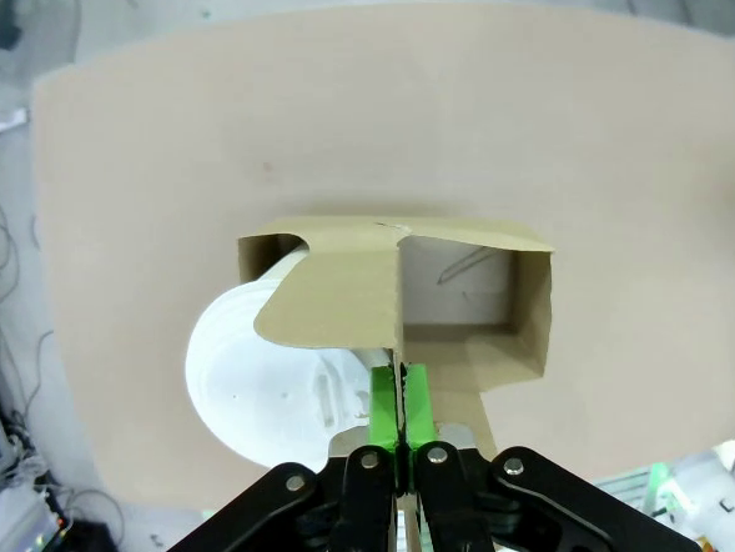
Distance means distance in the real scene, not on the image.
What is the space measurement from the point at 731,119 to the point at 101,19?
179.8cm

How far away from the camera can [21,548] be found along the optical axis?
1297 mm

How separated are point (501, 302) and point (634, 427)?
0.280 m

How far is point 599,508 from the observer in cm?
8.0

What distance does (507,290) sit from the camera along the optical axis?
464 millimetres

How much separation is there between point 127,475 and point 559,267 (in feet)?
2.067

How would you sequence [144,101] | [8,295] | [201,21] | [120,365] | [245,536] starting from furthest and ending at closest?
[8,295] → [201,21] → [120,365] → [144,101] → [245,536]

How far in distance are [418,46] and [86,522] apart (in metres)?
2.279

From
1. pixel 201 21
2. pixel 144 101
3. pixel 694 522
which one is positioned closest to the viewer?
pixel 144 101

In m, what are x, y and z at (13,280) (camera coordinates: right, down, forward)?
(-1.417, 0.006, 1.416)

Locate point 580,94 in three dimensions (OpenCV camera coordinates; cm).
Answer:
(23.5, -20.3, 43.6)

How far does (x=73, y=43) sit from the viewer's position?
1257 mm

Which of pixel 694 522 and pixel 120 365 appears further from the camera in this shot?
pixel 694 522

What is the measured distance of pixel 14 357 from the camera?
1477 millimetres

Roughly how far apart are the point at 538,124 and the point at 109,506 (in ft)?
6.928

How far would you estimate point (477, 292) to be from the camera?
468 millimetres

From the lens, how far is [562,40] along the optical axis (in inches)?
16.72

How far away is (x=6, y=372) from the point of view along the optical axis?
1493 mm

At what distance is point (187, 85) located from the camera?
445mm

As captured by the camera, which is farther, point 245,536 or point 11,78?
point 11,78

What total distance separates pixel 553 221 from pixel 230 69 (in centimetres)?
38.8

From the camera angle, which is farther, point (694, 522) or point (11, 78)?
point (11, 78)

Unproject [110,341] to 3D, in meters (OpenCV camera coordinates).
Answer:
(-0.323, 0.080, 0.501)
